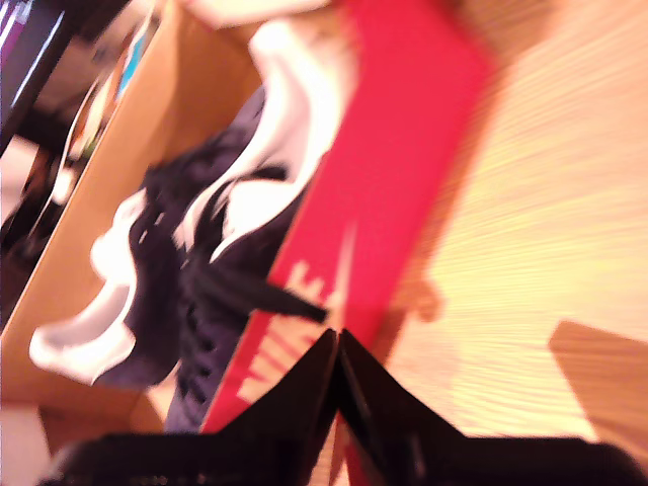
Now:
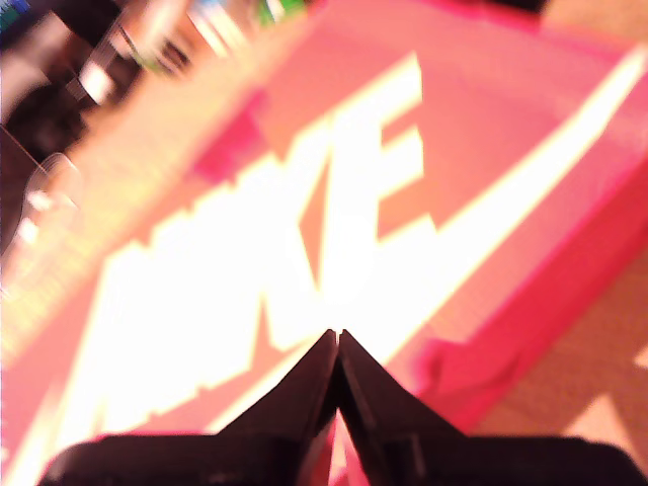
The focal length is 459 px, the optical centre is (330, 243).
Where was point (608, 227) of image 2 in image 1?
[400, 35]
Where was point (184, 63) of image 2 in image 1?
hidden
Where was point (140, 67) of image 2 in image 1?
hidden
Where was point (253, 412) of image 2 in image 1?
on the gripper
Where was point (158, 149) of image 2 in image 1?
hidden
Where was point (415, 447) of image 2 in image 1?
on the gripper
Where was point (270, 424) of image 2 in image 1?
on the gripper
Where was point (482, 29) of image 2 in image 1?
out of view
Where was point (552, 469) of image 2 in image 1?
on the gripper
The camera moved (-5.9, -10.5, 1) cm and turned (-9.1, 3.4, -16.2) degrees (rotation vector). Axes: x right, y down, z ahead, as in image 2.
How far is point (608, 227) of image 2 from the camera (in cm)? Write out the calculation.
Match in image 1: (400, 35)
Lens distortion: small
Corrected for the turn = (400, 35) rotated by (9.1, -3.4, 16.2) degrees = (447, -29)
Parallax in y = -29 - 227 = -256 px
Pixels from centre = -29 - 243 = -272 px
Depth = (focal length * move down - pixels from centre * move ahead) / parallax = (459 * (-10.5) - (-272) * 1) / (-256) = (-4819.5 - (-272)) / (-256) = -4547.5 / (-256) = 17.8 cm
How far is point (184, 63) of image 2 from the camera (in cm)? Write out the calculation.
Match in image 1: hidden, so can't triangulate
Estimated depth ≈ 64.8 cm
